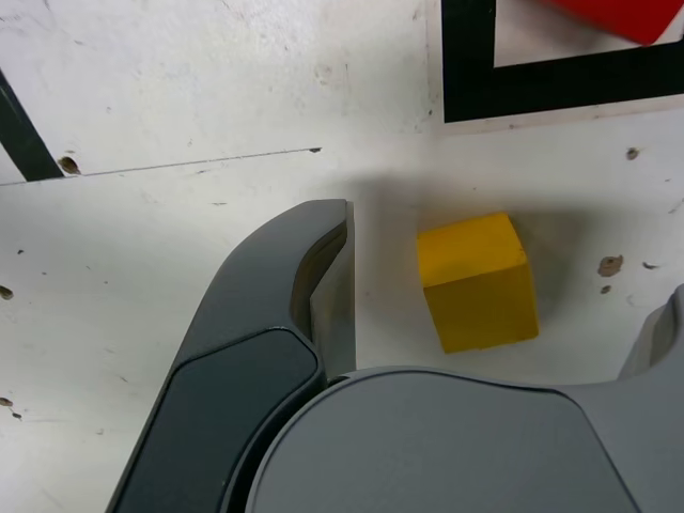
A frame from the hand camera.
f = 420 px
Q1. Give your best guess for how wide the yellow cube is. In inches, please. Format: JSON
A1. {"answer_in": 1.5}

